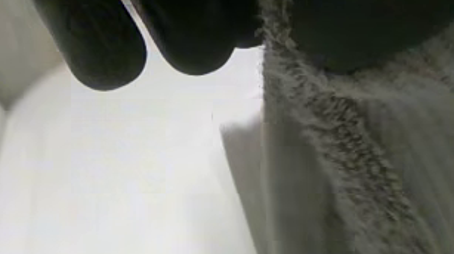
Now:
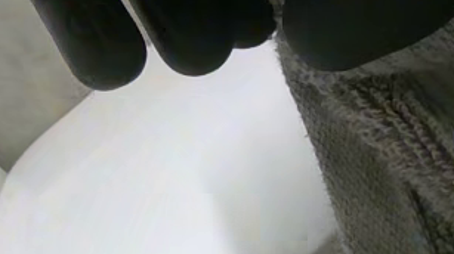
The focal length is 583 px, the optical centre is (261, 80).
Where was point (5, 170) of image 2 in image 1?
[5, 110]
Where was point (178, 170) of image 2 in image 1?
[157, 111]
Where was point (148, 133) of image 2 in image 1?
[133, 86]
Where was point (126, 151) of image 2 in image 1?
[116, 98]
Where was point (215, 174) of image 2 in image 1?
[183, 115]
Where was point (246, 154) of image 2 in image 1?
[205, 102]
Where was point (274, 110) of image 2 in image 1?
[225, 75]
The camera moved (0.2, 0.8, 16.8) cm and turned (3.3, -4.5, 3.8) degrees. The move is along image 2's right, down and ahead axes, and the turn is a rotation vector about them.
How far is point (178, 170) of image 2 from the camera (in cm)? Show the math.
In image 1: (157, 111)
Lens distortion: small
Corrected for the turn = (157, 111) rotated by (-3.3, 4.5, -3.8) degrees = (207, 150)
Disparity in x = 207 − 178 = 29 px
Pixels from centre = 207 − 261 = -54 px
Depth = (focal length × move right − pixels from centre × move ahead) / disparity = (583 × 0.2 − (-54) × 16.8) / 29 = (116.6 − (-907.2)) / 29 = 1023.8 / 29 = 35.3 cm
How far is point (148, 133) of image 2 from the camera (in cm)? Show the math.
In image 1: (133, 86)
Lens distortion: small
Corrected for the turn = (133, 86) rotated by (-3.3, 4.5, -3.8) degrees = (182, 126)
Disparity in x = 182 − 148 = 34 px
Pixels from centre = 182 − 261 = -79 px
Depth = (focal length × move right − pixels from centre × move ahead) / disparity = (583 × 0.2 − (-79) × 16.8) / 34 = (116.6 − (-1327.2)) / 34 = 1443.8 / 34 = 42.5 cm
